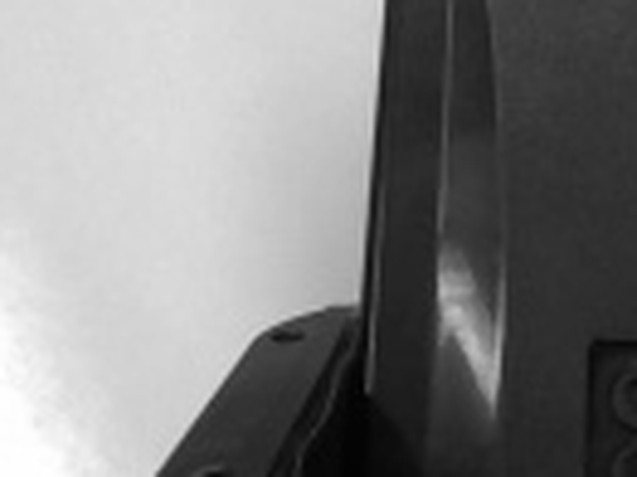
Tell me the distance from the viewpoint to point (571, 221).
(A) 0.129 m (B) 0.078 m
(B) 0.078 m
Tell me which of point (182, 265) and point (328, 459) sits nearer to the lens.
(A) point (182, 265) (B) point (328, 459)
(B) point (328, 459)
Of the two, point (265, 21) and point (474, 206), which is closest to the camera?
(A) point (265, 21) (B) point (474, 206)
(B) point (474, 206)
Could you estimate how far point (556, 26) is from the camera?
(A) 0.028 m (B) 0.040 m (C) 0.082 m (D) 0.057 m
(C) 0.082 m
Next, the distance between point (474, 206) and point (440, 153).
0.005 m
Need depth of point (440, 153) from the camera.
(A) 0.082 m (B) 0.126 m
(A) 0.082 m
